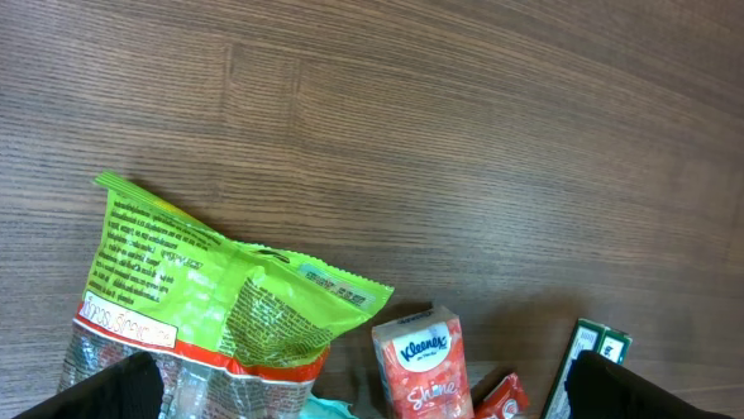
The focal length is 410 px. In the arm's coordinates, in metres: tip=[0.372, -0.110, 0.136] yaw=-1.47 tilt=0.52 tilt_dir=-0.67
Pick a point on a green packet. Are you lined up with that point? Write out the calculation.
Green packet: at (241, 305)
Where the gripper would land: (280, 279)
Offset right in the image ≈ -0.019 m
Offset up in the image ≈ -0.010 m
Image right, in the arm's axes = (cos(yaw), sin(yaw)) = (cos(-1.47), sin(-1.47)) = (0.101, -0.995)
Image up, in the arm's axes = (-sin(yaw), cos(yaw)) = (0.995, 0.101)
Move = offset right * image right + offset up * image up = -0.019 * (0.101, -0.995) + (-0.010) * (0.995, 0.101) = (-0.012, 0.018) m
Target = tip + move = (0.372, -0.110) + (-0.012, 0.018) = (0.360, -0.092) m
Length of the move = sqrt((-0.012)^2 + 0.018^2) = 0.022 m
Lined up (within 0.02 m)? 0.022 >= 0.02, so no
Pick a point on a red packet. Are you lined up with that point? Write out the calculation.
Red packet: at (505, 403)
Where the gripper would land: (280, 279)
Offset right in the image ≈ 0.167 m
Offset up in the image ≈ -0.110 m
Image right, in the arm's axes = (cos(yaw), sin(yaw)) = (cos(-1.47), sin(-1.47)) = (0.101, -0.995)
Image up, in the arm's axes = (-sin(yaw), cos(yaw)) = (0.995, 0.101)
Move = offset right * image right + offset up * image up = 0.167 * (0.101, -0.995) + (-0.110) * (0.995, 0.101) = (-0.093, -0.177) m
Target = tip + move = (0.372, -0.110) + (-0.093, -0.177) = (0.279, -0.287) m
Length of the move = sqrt((-0.093)^2 + (-0.177)^2) = 0.200 m
Lined up (within 0.02 m)? 0.200 >= 0.02, so no
